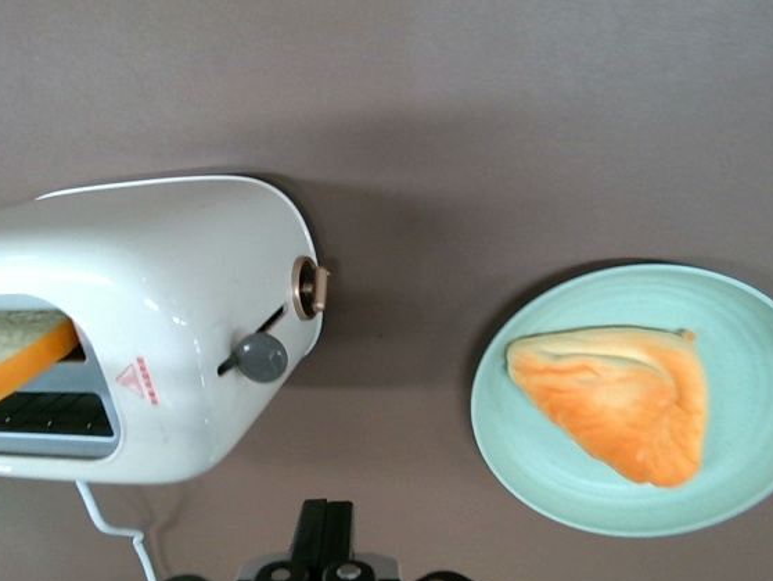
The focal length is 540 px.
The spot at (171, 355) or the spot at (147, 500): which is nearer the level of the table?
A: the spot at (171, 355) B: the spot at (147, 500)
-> B
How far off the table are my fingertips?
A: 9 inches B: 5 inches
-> A
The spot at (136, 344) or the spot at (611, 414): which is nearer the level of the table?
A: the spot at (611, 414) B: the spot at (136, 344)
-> A
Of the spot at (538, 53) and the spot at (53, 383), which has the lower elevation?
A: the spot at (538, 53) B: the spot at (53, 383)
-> A
